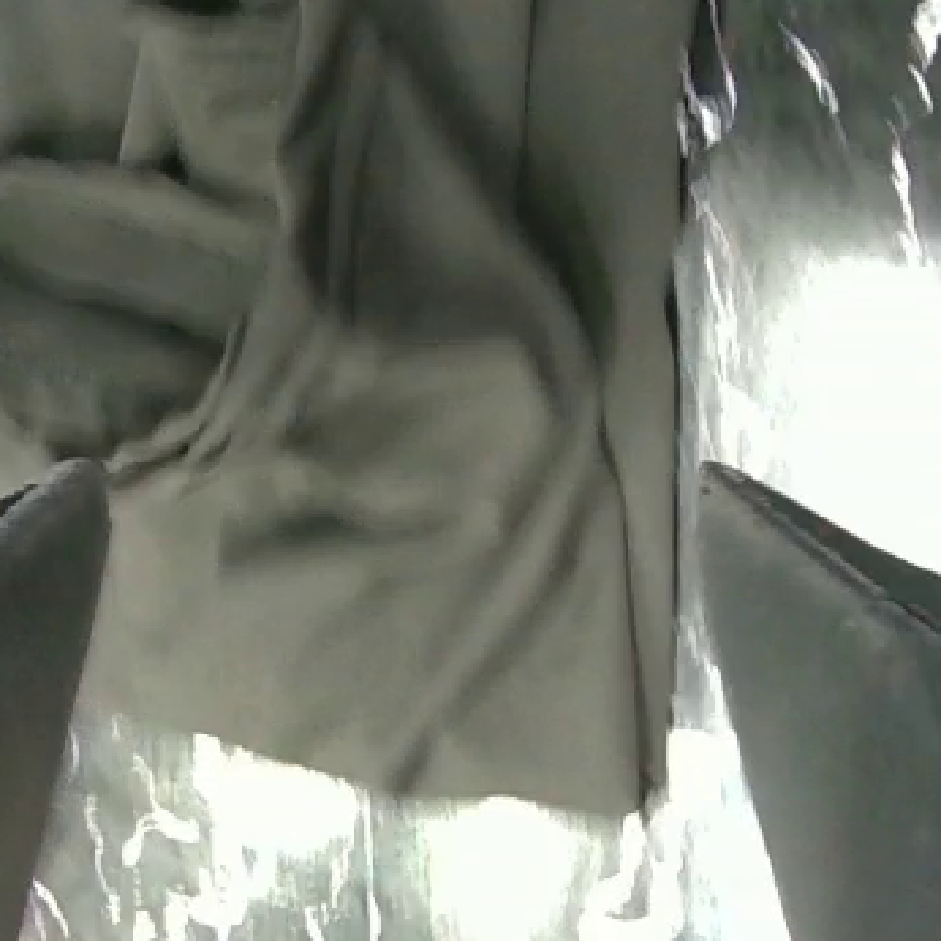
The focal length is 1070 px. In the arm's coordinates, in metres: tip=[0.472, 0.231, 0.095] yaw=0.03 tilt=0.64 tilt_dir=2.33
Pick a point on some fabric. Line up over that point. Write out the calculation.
Fabric: at (270, 9)
Where the gripper would land: (516, 367)
Error right in the picture ≈ -0.051 m
Error up in the picture ≈ 0.059 m
Picture right, in the arm's axes = (cos(yaw), sin(yaw)) = (cos(0.03), sin(0.03)) = (1.000, 0.030)
Picture up, in the arm's axes = (-sin(yaw), cos(yaw)) = (-0.030, 1.000)
Move = error right × picture right + error up × picture up = -0.051 × (1.000, 0.030) + 0.059 × (-0.030, 1.000) = (-0.053, 0.057) m
New position = tip + move = (0.472, 0.231) + (-0.053, 0.057) = (0.419, 0.288) m
Length of the move = √((-0.053)² + 0.057²) = 0.078 m
Lined up before the move (within 0.02 m)? 0.078 ≥ 0.02, so no
